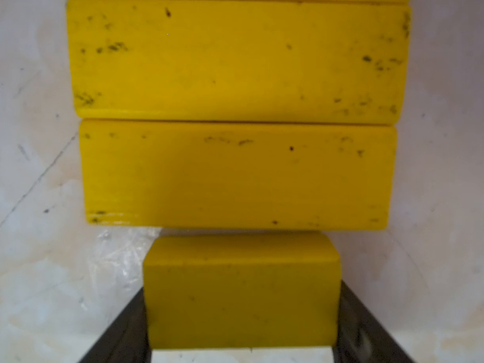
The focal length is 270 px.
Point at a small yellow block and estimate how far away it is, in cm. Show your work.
Position in the image: (238, 291)
Opposite edges: (144, 292), (340, 288)
Apparent span = sqrt((340 - 144)^2 + (292 - 288)^2) = 196 px
True span ≈ 6.0 cm
Distance from the camera = focal length * true span / apparent span = 270 * 6.0 / 196 = 8.3 cm
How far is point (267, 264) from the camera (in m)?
0.08
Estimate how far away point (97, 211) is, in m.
0.08
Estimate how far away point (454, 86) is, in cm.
9.1
